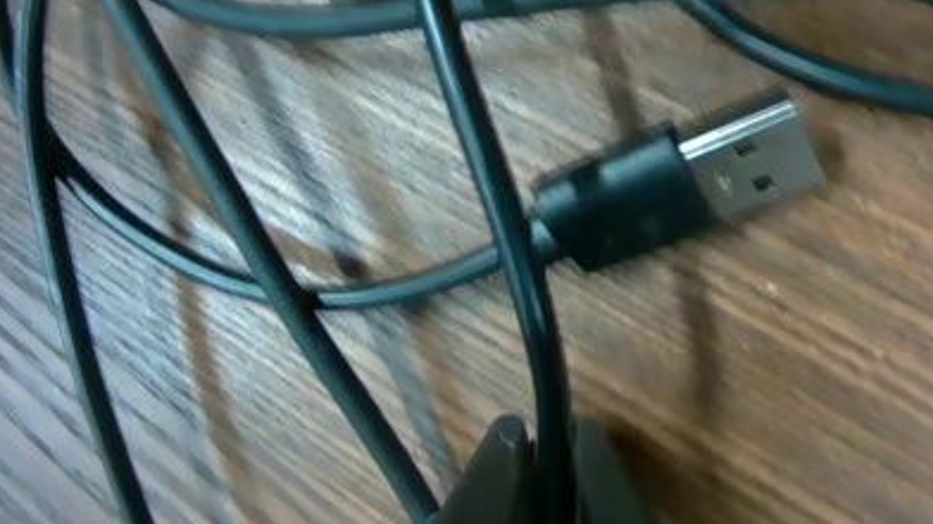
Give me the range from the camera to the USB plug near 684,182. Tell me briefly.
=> About 83 millimeters.
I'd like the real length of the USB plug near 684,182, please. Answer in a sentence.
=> My estimate is 30 millimeters.
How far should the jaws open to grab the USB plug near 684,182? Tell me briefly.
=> About 13 millimeters, judging by the image.
